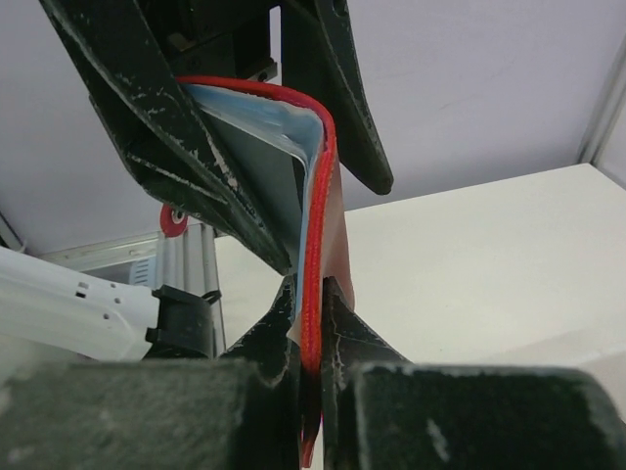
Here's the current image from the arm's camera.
Question: Who's closer to the camera, the point at 45,383 or the point at 381,160? Reply in plain English.
Answer: The point at 45,383.

Question: Who's closer to the camera, the point at 16,207 or the point at 99,77? Reply in plain English.
Answer: The point at 99,77.

Question: Who's closer to the camera, the point at 152,188 or the point at 564,339? Reply in plain English.
Answer: The point at 152,188.

Question: Determine whether the point at 549,253 is positioned at a distance of less than 32 centimetres from the camera.
Answer: no

Question: I'd like to know the distance between the point at 549,253 and the point at 381,160. Reply in plain English.
Answer: Roughly 54.3 centimetres in a straight line.

